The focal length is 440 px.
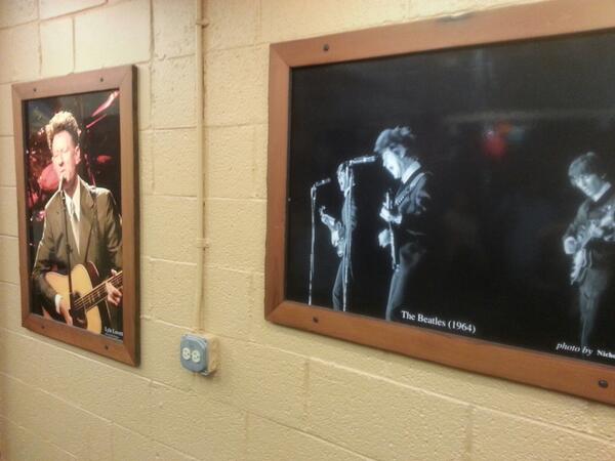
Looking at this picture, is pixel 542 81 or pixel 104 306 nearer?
pixel 542 81

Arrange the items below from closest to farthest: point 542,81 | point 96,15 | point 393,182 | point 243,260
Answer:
point 542,81 < point 393,182 < point 243,260 < point 96,15

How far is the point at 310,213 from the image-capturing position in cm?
113

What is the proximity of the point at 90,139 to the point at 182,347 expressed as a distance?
0.79 m

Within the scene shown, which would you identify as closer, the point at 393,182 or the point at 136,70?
the point at 393,182

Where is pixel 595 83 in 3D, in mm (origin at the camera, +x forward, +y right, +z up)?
(799, 525, 269)

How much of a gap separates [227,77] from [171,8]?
12.5 inches

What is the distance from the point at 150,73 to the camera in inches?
55.1

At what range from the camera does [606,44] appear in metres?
0.79

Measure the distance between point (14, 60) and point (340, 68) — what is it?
4.84 feet

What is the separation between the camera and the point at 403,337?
101 centimetres

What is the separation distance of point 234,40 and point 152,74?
0.33 m

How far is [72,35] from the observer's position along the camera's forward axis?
158 centimetres

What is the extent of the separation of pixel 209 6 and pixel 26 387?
173 centimetres

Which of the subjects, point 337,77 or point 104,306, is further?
point 104,306

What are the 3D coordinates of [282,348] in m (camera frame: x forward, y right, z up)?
(1.21, -0.07, -0.33)

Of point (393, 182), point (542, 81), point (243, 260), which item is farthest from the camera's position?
point (243, 260)

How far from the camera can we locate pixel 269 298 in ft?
3.95

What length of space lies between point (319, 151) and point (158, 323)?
81 centimetres

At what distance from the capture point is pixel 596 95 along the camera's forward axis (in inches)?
31.5

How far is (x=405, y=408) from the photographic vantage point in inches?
41.0

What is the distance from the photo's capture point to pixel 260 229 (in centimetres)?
122

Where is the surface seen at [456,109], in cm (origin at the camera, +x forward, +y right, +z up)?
(93, 32, 26)
